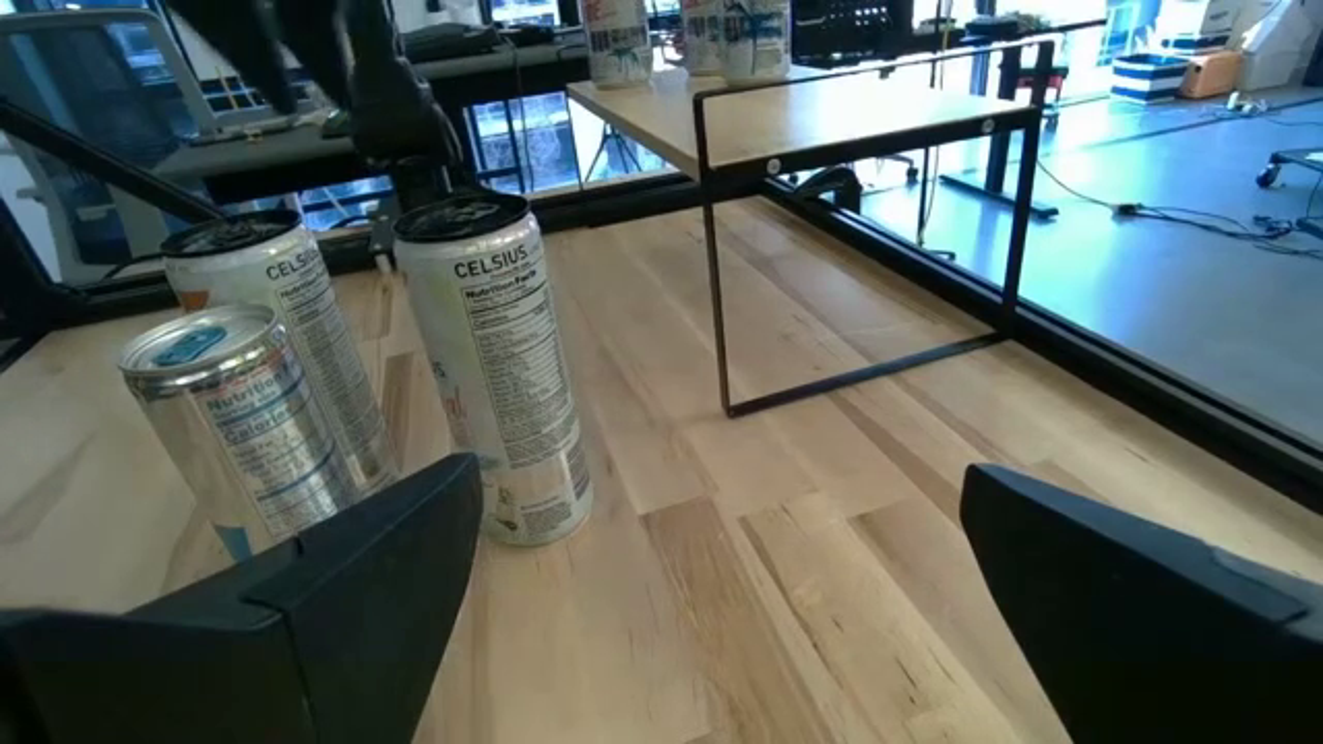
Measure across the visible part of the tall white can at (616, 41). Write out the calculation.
Actual size ≈ 5.3 cm
Opposite edges: (589, 45), (648, 38)
Size in the image = √((648 - 589)² + (45 - 38)²) = 59 px
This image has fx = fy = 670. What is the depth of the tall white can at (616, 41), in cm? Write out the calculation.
Depth = focal length · actual size / size in the image = 670 · 5.3 / 59 = 60.2 cm
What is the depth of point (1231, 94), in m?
3.77
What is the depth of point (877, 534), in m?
0.31
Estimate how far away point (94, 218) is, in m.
1.71
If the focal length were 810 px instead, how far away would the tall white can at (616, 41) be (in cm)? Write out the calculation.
Depth = focal length · actual size / size in the image = 810 · 5.3 / 59 = 72.8 cm
